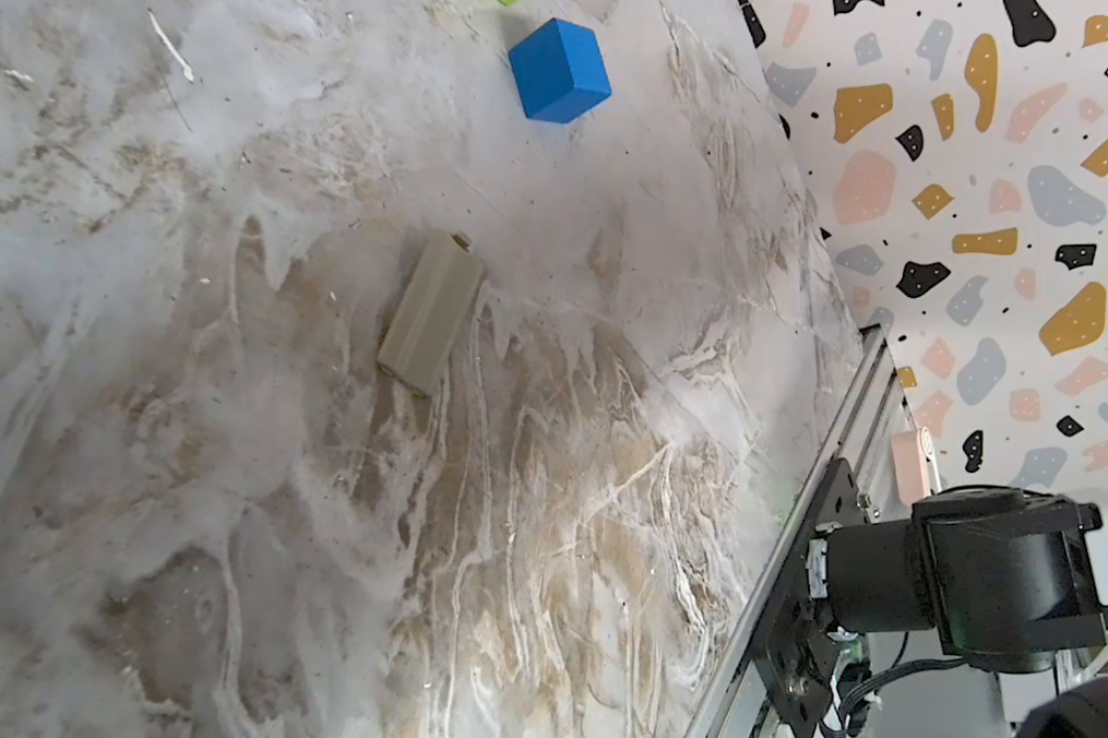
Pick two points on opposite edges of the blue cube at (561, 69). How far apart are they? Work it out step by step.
Real span ≈ 3.9 cm
Opposite edges: (517, 83), (602, 58)
Span in pixels = √((602 − 517)² + (83 − 58)²) = 89 px
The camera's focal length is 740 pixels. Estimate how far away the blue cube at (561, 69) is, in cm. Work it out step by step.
Depth = focal length × real span ÷ span in pixels = 740 × 3.9 ÷ 89 = 32.4 cm
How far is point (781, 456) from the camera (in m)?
0.473
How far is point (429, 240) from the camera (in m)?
0.270
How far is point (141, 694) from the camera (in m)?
0.176
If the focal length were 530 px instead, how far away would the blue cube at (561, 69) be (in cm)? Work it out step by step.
Depth = focal length × real span ÷ span in pixels = 530 × 3.9 ÷ 89 = 23.2 cm
